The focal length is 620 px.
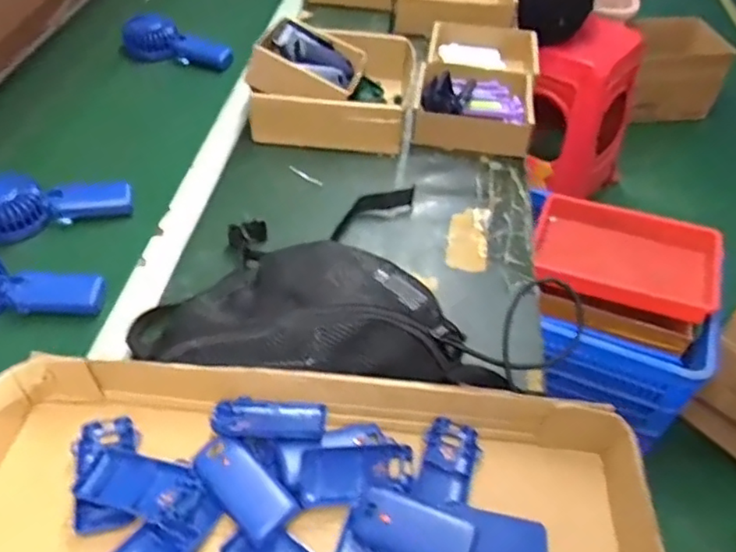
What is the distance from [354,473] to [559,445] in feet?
0.590

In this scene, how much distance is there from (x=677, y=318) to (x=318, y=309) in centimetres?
94.7

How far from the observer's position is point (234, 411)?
1.736ft

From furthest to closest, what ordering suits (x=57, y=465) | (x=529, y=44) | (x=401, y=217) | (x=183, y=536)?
(x=529, y=44) → (x=401, y=217) → (x=57, y=465) → (x=183, y=536)

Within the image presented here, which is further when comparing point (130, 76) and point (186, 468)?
point (130, 76)

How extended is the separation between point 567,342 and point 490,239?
1.912 ft

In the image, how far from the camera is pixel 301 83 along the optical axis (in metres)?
0.799

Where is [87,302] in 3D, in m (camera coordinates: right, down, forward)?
(-0.286, 0.027, 0.634)

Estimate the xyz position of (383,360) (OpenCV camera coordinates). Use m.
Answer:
(0.013, 0.074, 0.541)

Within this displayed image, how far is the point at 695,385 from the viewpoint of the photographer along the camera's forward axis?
111.4cm

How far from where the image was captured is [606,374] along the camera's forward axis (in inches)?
47.40

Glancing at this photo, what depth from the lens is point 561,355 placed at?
1239 mm

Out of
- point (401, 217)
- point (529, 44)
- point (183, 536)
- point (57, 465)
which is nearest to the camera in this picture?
point (183, 536)

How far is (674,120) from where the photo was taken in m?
2.485

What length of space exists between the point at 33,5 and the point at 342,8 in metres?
0.536

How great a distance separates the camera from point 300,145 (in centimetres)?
83.2

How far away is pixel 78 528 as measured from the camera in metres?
0.464

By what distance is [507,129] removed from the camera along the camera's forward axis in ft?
2.670

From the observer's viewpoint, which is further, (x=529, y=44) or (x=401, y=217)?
(x=529, y=44)

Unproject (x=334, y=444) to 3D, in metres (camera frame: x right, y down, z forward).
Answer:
(-0.027, 0.138, 0.507)

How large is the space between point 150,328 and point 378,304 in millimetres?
218

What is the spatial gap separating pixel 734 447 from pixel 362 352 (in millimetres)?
1090

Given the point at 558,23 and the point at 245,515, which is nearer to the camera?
the point at 245,515
